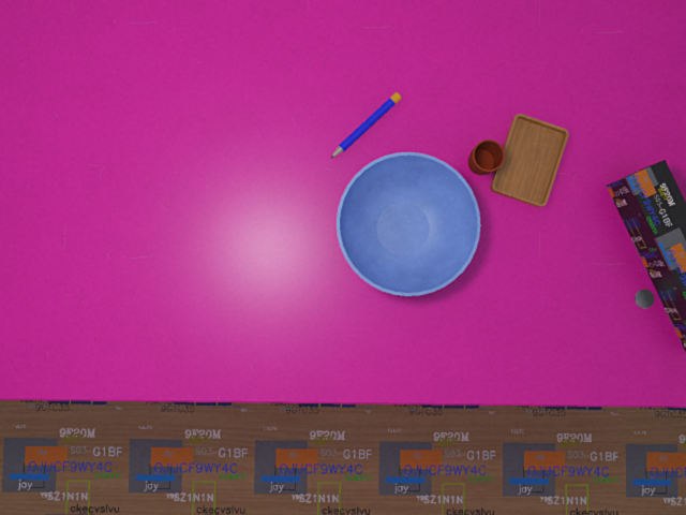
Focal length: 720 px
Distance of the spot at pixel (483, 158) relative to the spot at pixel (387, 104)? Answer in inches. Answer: 4.5 inches.
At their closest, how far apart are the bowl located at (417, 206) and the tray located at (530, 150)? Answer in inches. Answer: 1.7 inches.
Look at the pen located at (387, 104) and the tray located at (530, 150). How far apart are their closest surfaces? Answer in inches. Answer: 4.6 inches.
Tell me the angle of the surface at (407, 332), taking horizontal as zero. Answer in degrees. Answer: 0 deg.
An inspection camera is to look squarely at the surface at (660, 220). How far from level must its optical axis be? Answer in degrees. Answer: 90 deg.
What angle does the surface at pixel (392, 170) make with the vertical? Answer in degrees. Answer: 28 deg.
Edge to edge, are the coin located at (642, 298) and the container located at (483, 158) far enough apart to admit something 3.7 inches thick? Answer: Yes.
